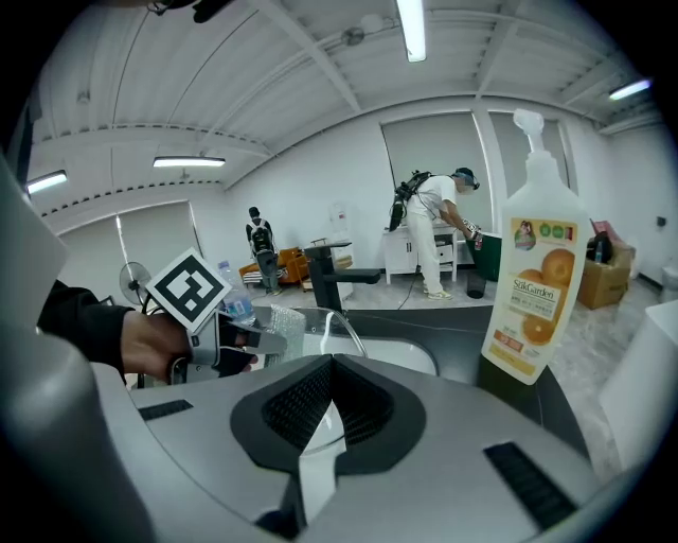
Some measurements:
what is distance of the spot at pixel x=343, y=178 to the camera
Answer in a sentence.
The spot at pixel x=343, y=178 lies at roughly 2.49 metres from the camera.
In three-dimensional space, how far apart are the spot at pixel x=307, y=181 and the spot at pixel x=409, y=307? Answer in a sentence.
The estimated distance from the spot at pixel x=409, y=307 to the spot at pixel x=307, y=181 is 2.71 metres.
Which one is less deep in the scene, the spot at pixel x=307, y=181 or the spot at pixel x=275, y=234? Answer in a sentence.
In the depth comparison of the spot at pixel x=307, y=181 and the spot at pixel x=275, y=234, the closer one is the spot at pixel x=307, y=181.
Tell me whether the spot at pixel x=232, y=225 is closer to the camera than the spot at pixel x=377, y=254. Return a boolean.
False
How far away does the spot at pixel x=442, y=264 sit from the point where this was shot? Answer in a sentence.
The range from the camera to the spot at pixel x=442, y=264 is 1.97 metres.
